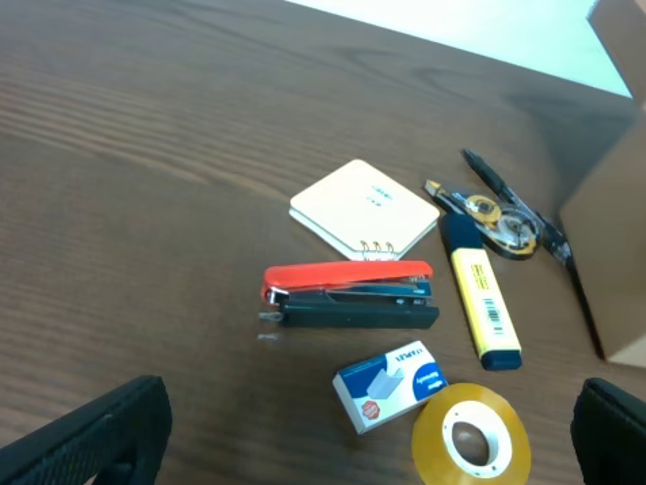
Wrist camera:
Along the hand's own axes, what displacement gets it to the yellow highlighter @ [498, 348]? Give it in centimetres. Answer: The fingertips will meet the yellow highlighter @ [498, 348] after a gripper-frame move of 7.5 cm right, 9.2 cm down and 13.0 cm forward.
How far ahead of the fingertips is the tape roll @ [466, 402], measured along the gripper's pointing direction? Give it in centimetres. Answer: The remaining forward travel before the fingers are even with the tape roll @ [466, 402] is 9.3 cm.
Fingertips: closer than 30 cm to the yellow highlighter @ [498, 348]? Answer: yes
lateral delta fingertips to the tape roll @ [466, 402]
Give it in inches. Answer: The sideways correction needed to align the end effector with the tape roll @ [466, 402] is 2.0 in right.
